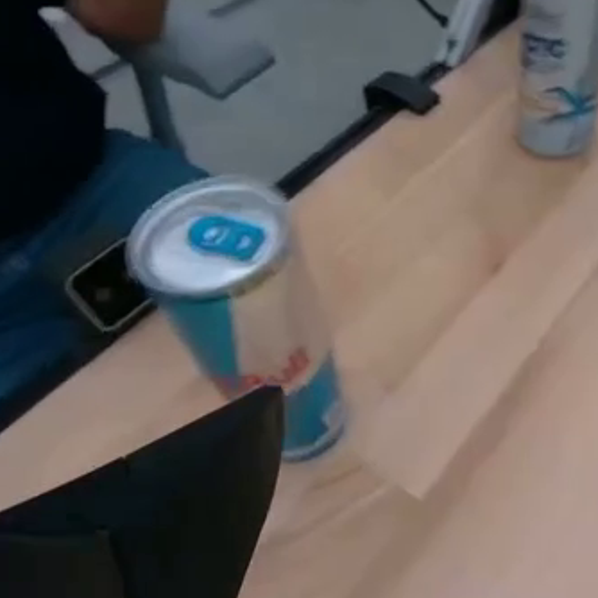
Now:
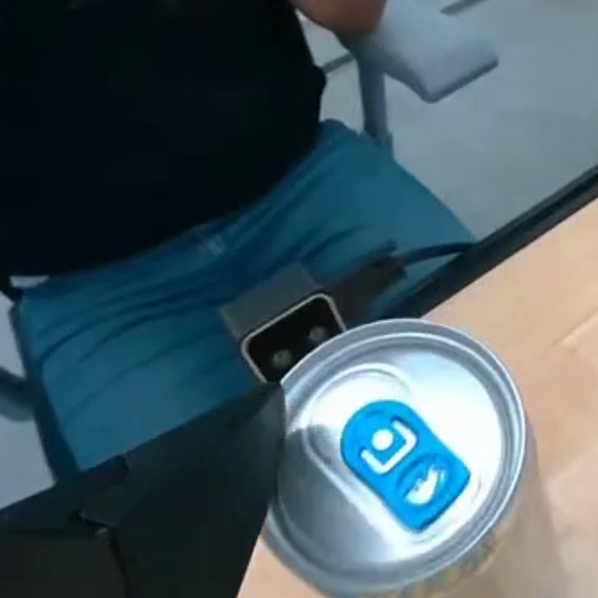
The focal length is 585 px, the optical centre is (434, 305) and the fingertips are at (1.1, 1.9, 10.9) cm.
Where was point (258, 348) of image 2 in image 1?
[83, 285]
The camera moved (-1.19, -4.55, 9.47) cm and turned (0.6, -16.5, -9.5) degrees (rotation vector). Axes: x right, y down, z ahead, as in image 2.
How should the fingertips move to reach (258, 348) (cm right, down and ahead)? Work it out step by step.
In image 1: (83, 285)
Lens distortion: small
Without the rotation = (83, 285) rotated by (-0.6, 16.5, 9.5) degrees = (289, 255)
Disparity in y = 255 − 348 = -93 px
Pixels from centre = 255 − 305 = -50 px
Depth = (focal length × move down − pixels from centre × move ahead) ÷ disparity = (585 × (-4.55) − (-50) × 9.47) ÷ (-93) = (-2661.75 − (-473.5)) ÷ (-93) = -2188.25 ÷ (-93) = 23.5 cm
Right of the camera = (x − centre x) × depth ÷ focal length = (258 − 434) × 23.5 ÷ 585 = -7.1 cm
Down from the camera = (y − centre y) × depth ÷ focal length = (348 − 305) × 23.5 ÷ 585 = 1.7 cm
From the fingertips = (right, down, depth) − fingertips = (-7.1, 1.7, 23.5) − (1.1, 1.9, 10.9) = (-8.2, -0.2, 12.6) cm
Between the fingers? no
